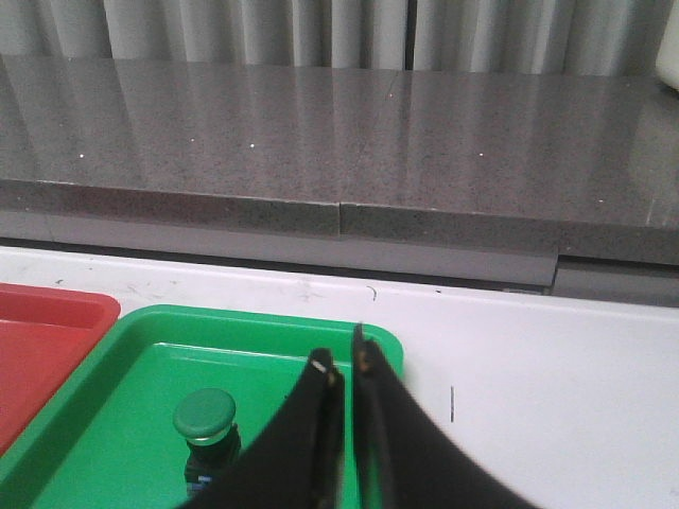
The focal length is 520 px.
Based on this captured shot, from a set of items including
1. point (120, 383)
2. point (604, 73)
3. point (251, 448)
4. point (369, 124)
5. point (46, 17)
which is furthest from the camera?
point (46, 17)

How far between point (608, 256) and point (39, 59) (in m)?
1.162

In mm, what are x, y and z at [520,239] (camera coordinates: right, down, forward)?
(183, -3, 521)

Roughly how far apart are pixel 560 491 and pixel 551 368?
0.122 metres

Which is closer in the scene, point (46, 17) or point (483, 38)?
point (483, 38)

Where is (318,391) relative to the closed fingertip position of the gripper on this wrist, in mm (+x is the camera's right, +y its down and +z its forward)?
(-6, -6, -26)

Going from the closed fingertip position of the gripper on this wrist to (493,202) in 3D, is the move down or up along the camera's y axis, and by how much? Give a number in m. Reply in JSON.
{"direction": "up", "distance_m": 0.073}

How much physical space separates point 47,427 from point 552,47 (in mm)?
1043

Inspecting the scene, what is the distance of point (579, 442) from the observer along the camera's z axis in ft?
1.300

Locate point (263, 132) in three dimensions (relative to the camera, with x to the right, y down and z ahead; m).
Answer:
(-0.102, -0.154, 0.731)

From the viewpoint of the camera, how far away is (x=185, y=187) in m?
0.578

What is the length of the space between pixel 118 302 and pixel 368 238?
0.842 ft

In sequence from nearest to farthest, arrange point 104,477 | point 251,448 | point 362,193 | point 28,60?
point 251,448 < point 104,477 < point 362,193 < point 28,60

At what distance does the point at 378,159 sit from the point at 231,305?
0.826ft

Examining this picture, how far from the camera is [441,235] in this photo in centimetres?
53.6

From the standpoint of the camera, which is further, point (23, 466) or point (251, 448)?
point (23, 466)

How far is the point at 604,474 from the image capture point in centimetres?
37.3

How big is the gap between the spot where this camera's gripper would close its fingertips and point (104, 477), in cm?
33.1

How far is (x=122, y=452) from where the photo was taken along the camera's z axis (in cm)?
38.9

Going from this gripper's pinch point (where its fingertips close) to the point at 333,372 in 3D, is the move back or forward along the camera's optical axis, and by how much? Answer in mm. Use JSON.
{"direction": "back", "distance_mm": 17}

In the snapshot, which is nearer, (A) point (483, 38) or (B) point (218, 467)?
(B) point (218, 467)

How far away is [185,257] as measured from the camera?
63.1 cm

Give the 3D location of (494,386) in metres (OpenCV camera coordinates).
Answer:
(0.135, 0.123, 0.446)

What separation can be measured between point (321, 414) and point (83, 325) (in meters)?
0.494

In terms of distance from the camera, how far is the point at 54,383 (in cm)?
41.1

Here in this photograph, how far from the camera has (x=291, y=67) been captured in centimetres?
106.4

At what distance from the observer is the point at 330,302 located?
549mm
